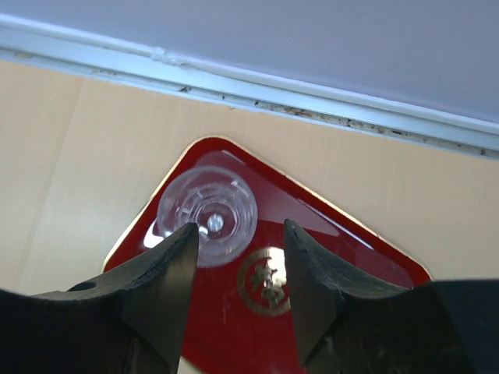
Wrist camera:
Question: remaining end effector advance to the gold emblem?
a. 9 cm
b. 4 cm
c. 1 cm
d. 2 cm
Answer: d

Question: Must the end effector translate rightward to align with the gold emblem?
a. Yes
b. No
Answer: a

